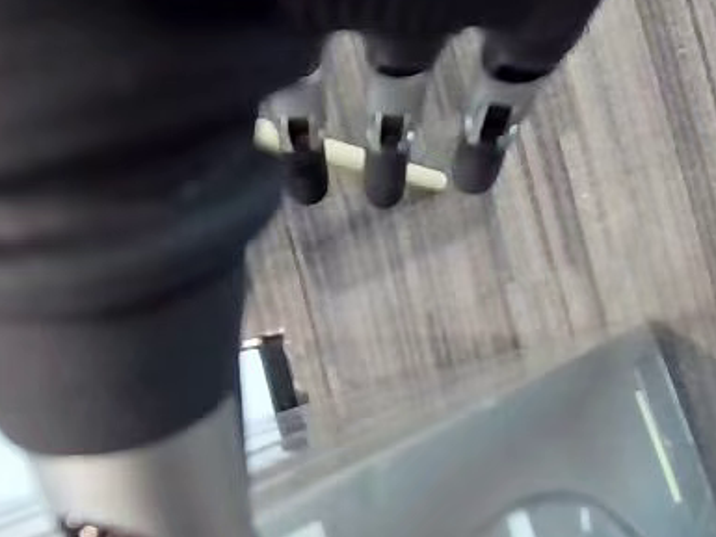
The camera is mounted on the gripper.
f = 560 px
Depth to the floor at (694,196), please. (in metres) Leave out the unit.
0.499
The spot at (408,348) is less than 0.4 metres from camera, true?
Nope.
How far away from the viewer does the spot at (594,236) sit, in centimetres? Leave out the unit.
55.8
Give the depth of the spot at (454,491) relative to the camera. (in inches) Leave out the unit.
9.7
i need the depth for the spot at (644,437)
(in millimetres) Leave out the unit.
434
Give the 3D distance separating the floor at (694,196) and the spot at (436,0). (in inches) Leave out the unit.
20.5
